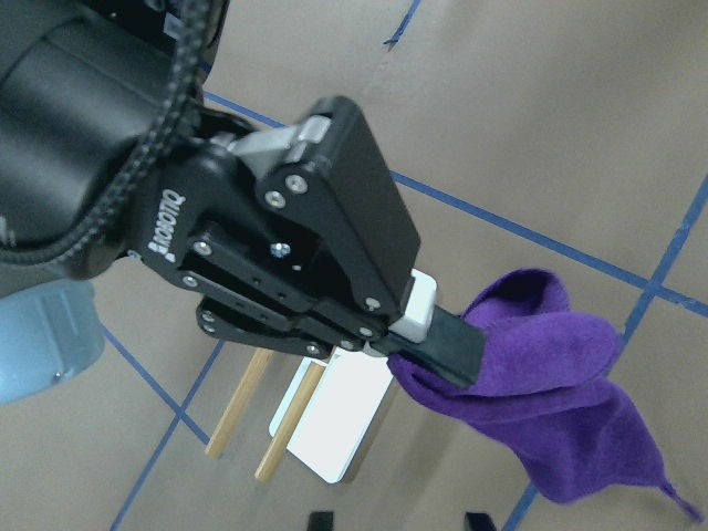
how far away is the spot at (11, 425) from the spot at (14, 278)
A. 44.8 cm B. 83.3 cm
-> B
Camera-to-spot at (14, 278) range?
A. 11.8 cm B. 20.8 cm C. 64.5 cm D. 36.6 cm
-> B
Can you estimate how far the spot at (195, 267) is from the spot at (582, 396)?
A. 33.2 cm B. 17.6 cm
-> B
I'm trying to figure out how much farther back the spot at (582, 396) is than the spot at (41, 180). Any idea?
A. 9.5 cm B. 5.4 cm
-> A
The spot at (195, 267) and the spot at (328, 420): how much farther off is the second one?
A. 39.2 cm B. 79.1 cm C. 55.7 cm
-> A
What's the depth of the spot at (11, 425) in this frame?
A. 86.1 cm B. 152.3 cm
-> A
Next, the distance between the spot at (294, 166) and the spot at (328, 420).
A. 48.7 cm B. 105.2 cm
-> A
